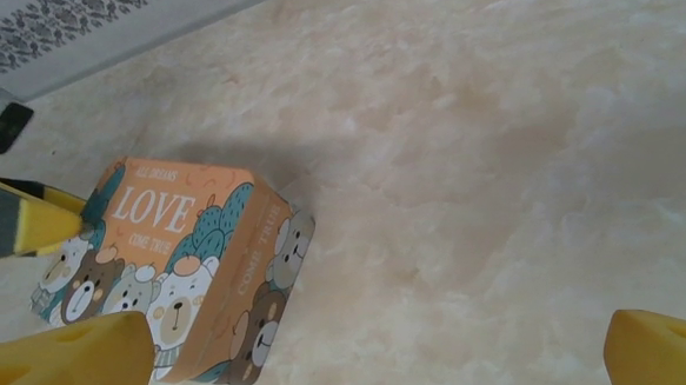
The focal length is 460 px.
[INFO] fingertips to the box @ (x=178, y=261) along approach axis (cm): 15.8
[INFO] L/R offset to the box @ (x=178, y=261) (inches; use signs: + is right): -4.8
